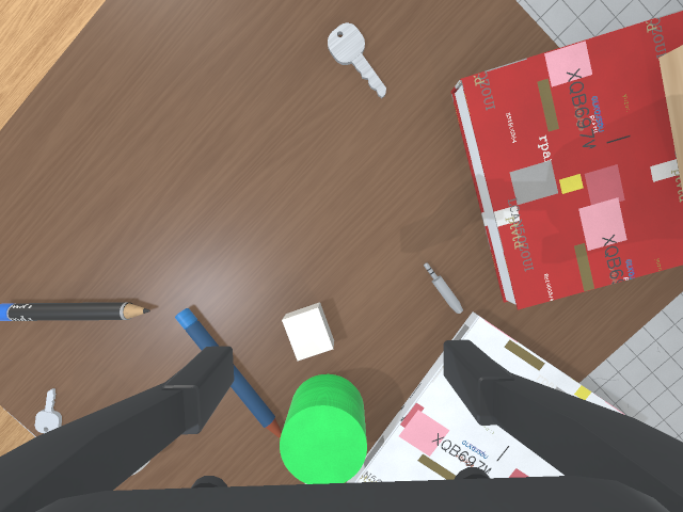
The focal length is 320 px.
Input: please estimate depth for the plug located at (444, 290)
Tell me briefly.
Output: 234 millimeters.
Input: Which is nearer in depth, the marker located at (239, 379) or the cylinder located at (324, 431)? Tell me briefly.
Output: Closer: the cylinder
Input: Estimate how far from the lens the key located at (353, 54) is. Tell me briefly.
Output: Estimated at 222 millimeters.
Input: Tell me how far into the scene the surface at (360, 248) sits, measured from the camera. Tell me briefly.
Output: Depth: 240 millimeters.
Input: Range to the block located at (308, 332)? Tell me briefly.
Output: Its depth is about 231 millimeters.
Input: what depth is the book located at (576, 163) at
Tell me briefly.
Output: 210 millimeters, roughly.
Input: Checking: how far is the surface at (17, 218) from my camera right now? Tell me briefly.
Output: 243 millimeters from the camera.
